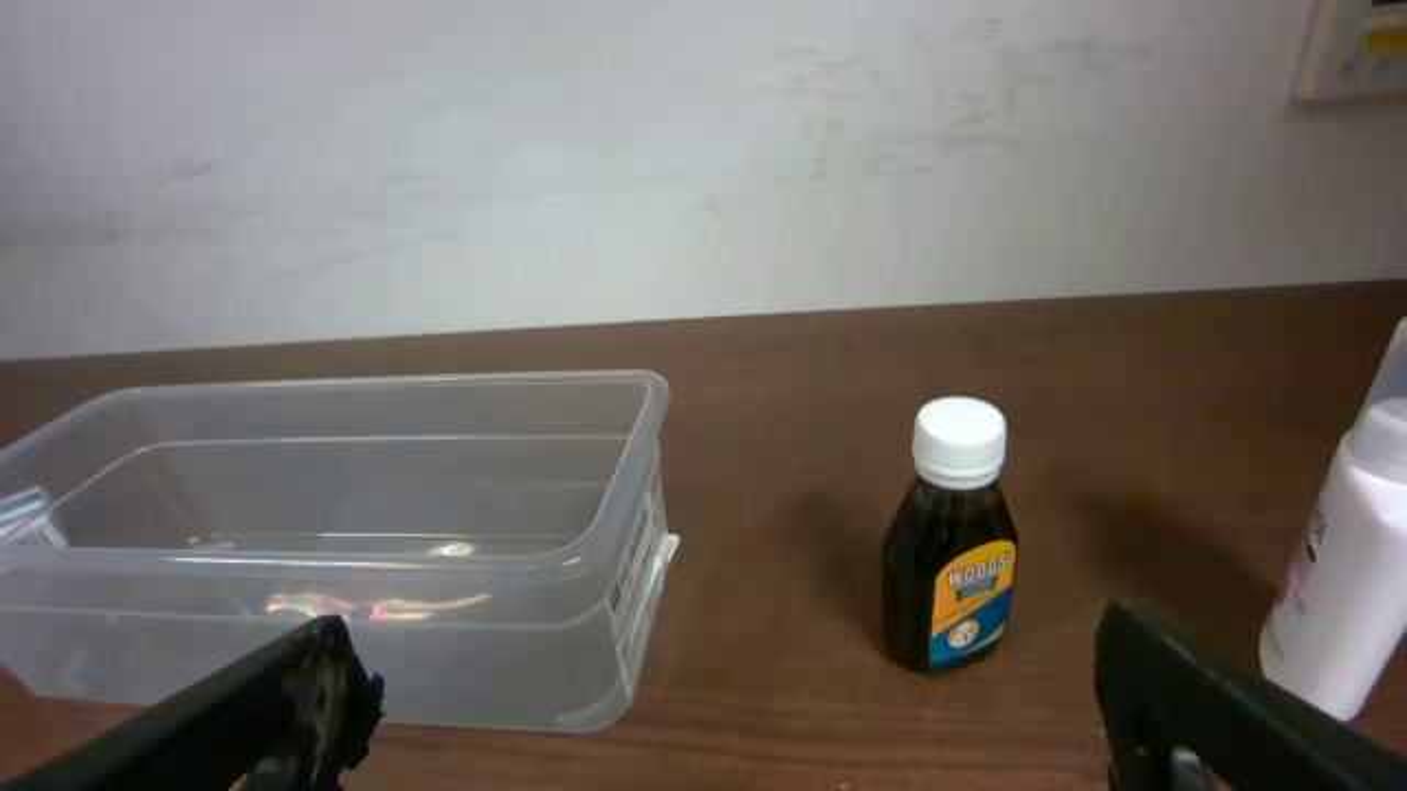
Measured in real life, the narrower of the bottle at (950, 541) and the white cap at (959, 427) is the white cap.
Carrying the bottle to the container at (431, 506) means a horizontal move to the left in the frame.
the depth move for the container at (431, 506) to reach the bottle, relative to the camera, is closer
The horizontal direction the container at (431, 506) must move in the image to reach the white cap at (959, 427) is right.
